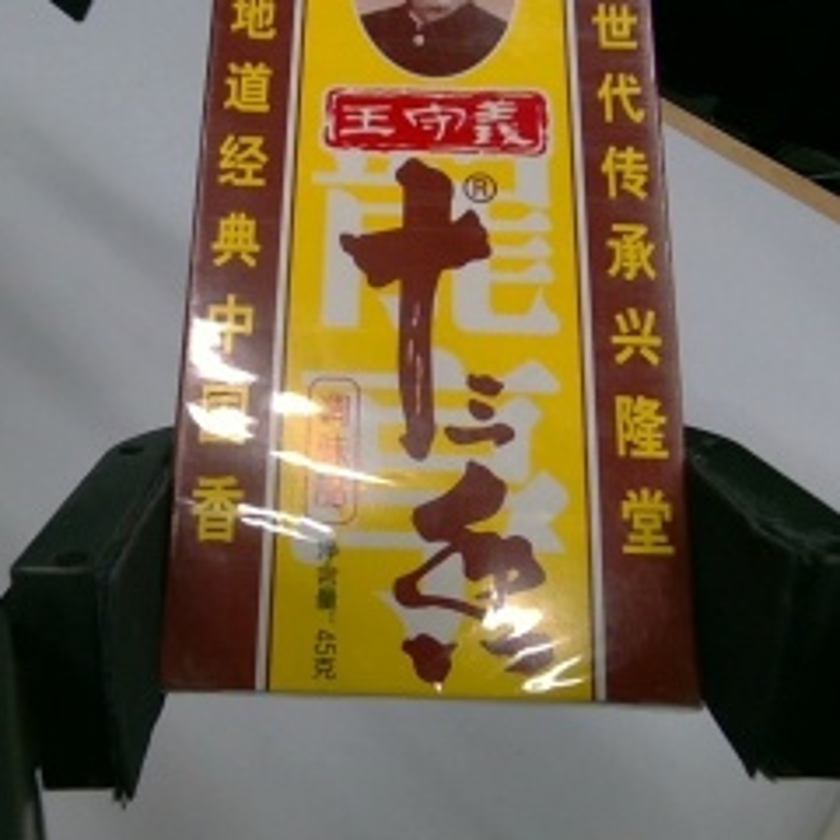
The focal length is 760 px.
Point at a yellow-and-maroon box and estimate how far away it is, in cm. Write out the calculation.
Location: (432, 533)
Endpoints: (187, 351), (677, 351)
Size in pixels = 677 − 187 = 490 px
Physical size ≈ 5.3 cm
Distance from the camera = focal length × physical size / size in pixels = 760 × 5.3 / 490 = 8.2 cm
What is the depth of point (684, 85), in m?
2.04
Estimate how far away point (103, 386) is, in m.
0.25
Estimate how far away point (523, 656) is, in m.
0.07
